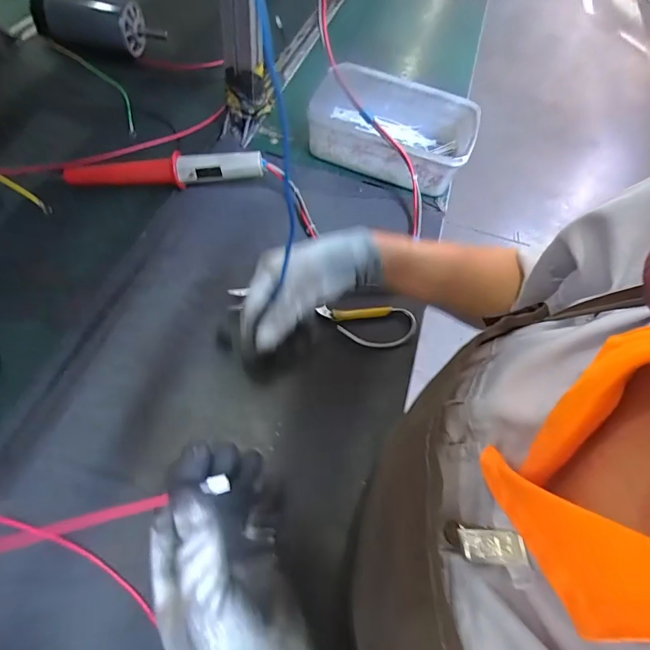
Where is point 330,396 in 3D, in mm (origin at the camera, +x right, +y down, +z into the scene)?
(5, 72, 412)

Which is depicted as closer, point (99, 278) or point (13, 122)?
point (99, 278)

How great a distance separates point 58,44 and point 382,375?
2.559 ft

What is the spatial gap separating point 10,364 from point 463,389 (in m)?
0.419

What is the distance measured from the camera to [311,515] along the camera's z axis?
345mm

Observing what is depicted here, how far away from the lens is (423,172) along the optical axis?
0.543m

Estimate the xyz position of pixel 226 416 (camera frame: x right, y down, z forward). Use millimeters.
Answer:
(-93, 87, 382)

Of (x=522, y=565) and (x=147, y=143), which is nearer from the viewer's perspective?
(x=522, y=565)

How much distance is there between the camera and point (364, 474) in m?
0.370

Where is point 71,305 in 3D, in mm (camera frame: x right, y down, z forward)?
(-278, -21, 433)

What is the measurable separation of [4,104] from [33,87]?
52 millimetres

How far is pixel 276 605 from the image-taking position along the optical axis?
23.4 cm

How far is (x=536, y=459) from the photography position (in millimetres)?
175

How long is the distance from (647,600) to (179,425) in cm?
34.1

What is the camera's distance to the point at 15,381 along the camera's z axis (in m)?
0.378

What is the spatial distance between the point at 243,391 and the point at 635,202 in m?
0.327

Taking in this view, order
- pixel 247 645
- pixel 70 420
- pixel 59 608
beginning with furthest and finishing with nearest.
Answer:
pixel 70 420 > pixel 59 608 > pixel 247 645

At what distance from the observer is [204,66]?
703mm

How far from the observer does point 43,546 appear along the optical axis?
308 mm

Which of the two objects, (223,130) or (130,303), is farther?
(223,130)

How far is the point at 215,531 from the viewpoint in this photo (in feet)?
0.768

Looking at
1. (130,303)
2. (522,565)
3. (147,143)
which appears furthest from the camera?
(147,143)

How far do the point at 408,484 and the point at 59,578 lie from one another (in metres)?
0.281
